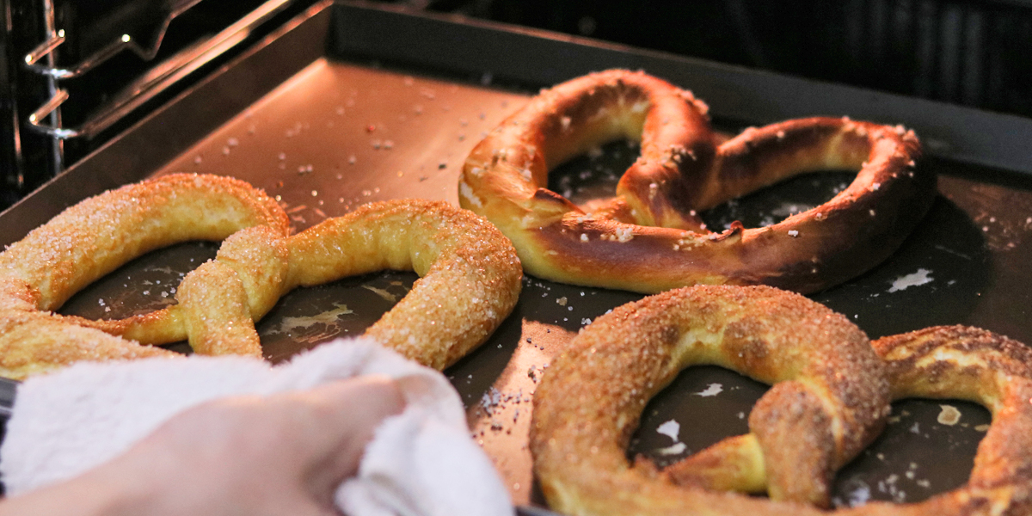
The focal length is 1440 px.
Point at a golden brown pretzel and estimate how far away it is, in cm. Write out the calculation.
Location: (690, 186)
Edge pixels: (463, 174), (924, 206)
Size in the image = √((924 - 463)² + (206 - 174)²) = 462 px
True size ≈ 14.5 cm
Distance = focal length · true size / size in the image = 1440 · 14.5 / 462 = 45.2 cm
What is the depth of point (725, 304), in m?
0.394
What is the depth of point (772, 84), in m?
0.526
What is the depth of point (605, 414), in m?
0.360
